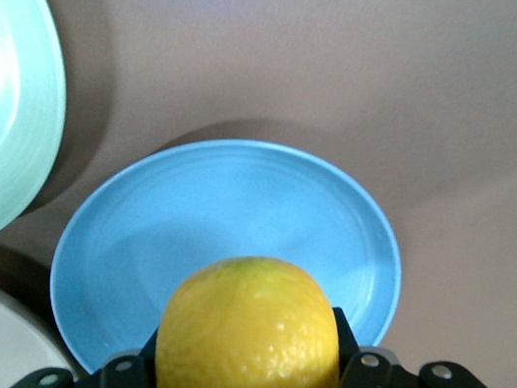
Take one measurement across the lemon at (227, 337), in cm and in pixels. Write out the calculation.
True size ≈ 5.8 cm
Edges: (157, 337), (337, 337)
Size in pixels = 337 - 157 = 180 px
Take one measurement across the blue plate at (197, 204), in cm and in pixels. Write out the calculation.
True size ≈ 19.3 cm
Edges: (52, 265), (392, 232)
Size in pixels = √((392 - 52)² + (265 - 232)²) = 342 px
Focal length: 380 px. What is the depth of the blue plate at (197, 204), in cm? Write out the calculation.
Distance from the camera = focal length · true size / size in pixels = 380 · 19.3 / 342 = 21.4 cm
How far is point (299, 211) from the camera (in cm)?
21.9
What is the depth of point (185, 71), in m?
0.20
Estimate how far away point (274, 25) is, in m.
0.19
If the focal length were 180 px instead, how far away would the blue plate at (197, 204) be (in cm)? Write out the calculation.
Distance from the camera = focal length · true size / size in pixels = 180 · 19.3 / 342 = 10.2 cm
